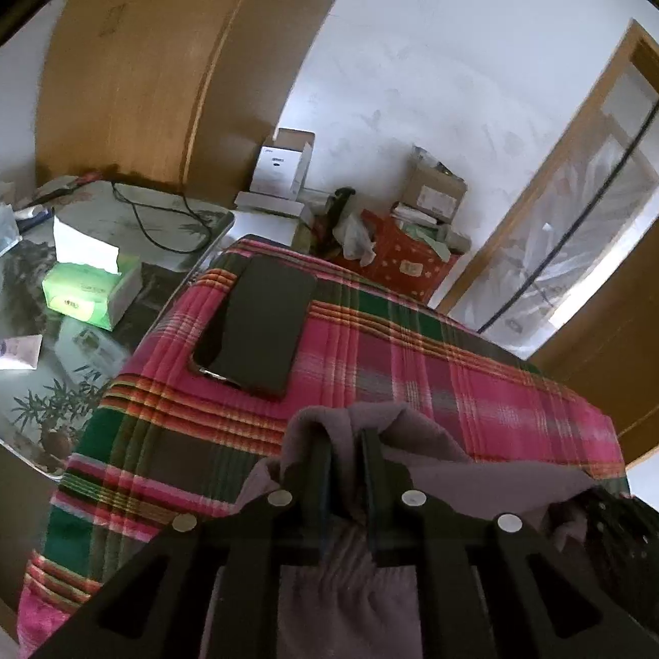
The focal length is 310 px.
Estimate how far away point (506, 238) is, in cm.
109.5
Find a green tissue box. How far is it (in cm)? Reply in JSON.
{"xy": [93, 291], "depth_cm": 27.8}
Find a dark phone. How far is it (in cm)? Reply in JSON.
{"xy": [261, 324], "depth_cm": 25.4}
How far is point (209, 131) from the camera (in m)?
0.576
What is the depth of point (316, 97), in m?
0.848
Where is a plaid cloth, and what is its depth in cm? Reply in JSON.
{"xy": [403, 355], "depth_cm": 31.7}
